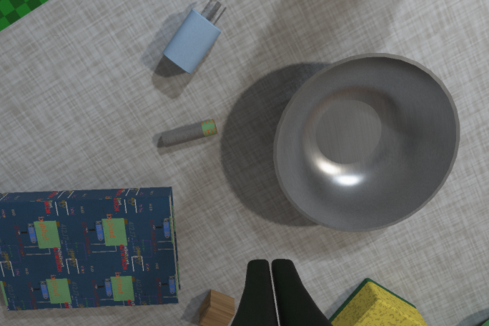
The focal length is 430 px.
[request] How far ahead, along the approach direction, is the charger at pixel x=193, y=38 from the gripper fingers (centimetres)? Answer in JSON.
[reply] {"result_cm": 26}
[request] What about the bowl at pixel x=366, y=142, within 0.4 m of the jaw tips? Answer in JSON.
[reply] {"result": true}
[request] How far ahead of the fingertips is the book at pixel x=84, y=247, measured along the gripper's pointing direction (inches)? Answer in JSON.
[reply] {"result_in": 10}
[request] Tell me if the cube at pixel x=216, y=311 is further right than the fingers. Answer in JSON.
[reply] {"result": false}
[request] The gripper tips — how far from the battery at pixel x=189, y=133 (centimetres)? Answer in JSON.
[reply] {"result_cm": 29}
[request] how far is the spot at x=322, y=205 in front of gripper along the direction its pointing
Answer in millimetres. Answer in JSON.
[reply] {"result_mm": 255}
